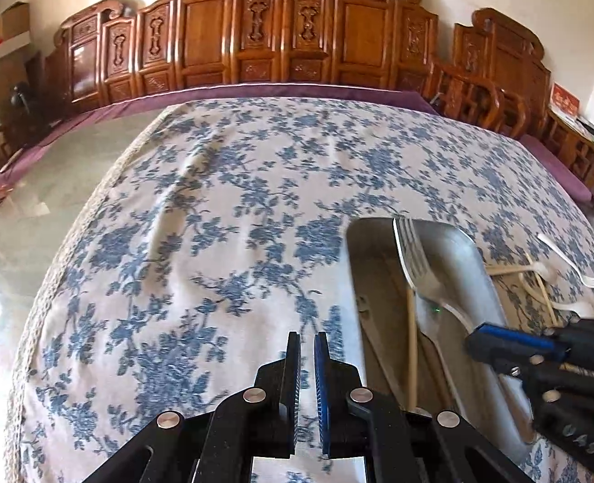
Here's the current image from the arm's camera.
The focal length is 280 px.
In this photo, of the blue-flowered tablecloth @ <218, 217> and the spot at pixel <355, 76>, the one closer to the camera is the blue-flowered tablecloth @ <218, 217>.
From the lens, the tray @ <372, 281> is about 25 centimetres away.
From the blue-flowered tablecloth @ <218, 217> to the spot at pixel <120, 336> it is 16 centimetres.
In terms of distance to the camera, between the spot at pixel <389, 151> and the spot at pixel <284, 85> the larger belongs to the spot at pixel <284, 85>.
